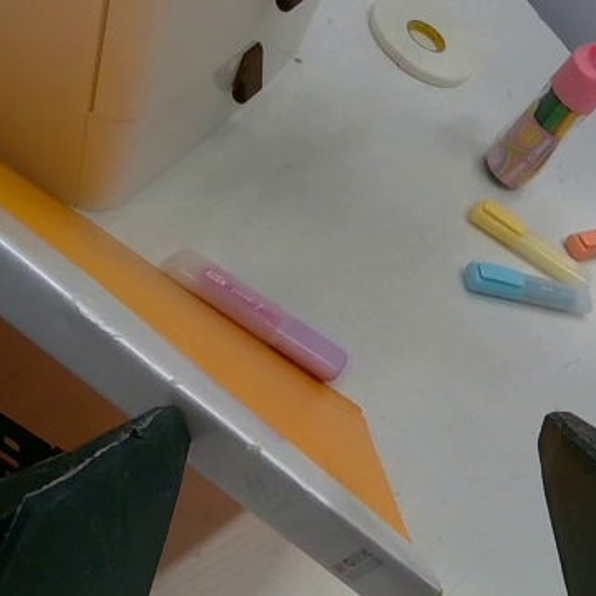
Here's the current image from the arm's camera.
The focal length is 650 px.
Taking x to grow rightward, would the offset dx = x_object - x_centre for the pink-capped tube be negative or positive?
positive

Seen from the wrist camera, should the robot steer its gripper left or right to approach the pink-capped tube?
right

